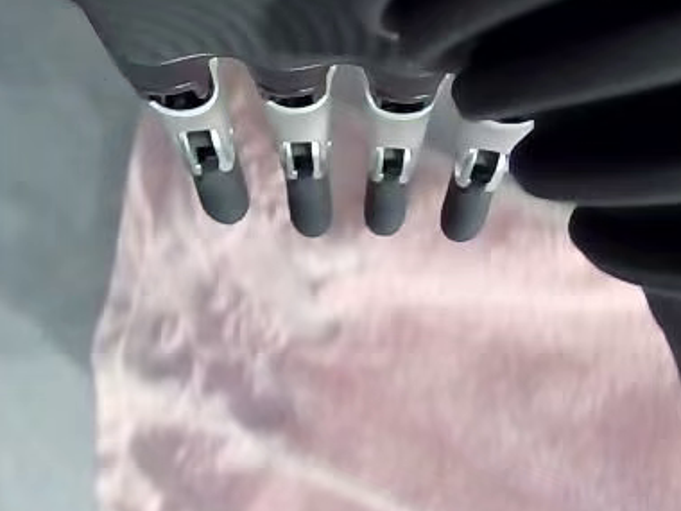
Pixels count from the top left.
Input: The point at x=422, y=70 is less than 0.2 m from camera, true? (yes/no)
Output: Yes
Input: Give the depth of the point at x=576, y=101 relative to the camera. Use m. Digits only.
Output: 0.062
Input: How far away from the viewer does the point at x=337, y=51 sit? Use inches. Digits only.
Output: 3.4
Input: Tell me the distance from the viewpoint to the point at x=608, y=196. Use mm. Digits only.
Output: 66
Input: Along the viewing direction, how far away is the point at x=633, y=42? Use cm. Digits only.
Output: 5.3
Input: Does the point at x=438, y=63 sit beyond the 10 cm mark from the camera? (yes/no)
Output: No
